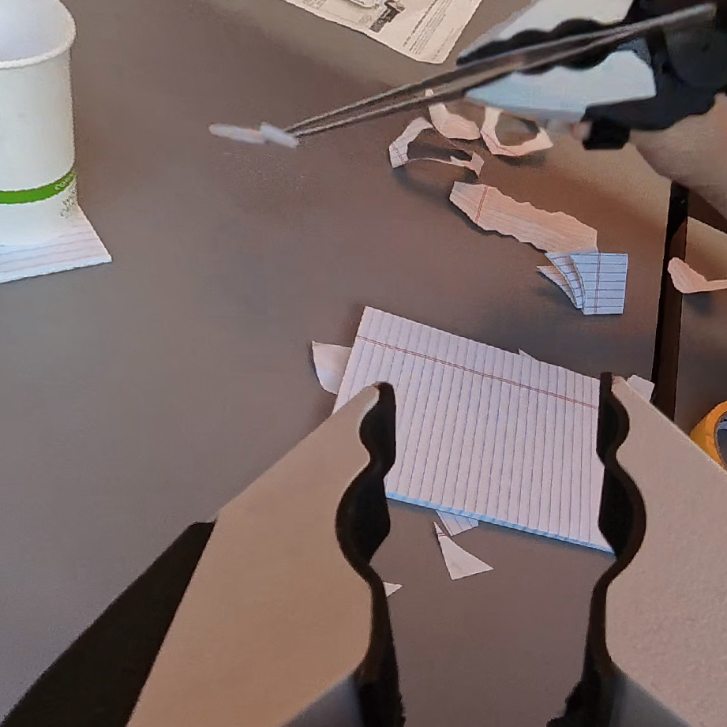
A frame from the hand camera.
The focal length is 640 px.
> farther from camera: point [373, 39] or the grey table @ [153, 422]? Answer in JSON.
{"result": "point [373, 39]"}
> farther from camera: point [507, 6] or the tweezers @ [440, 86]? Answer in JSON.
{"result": "point [507, 6]"}
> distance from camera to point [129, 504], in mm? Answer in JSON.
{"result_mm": 326}
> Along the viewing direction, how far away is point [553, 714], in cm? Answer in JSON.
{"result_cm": 27.9}
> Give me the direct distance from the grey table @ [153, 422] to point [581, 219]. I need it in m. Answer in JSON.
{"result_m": 0.390}
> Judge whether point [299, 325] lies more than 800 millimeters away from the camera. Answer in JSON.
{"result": false}
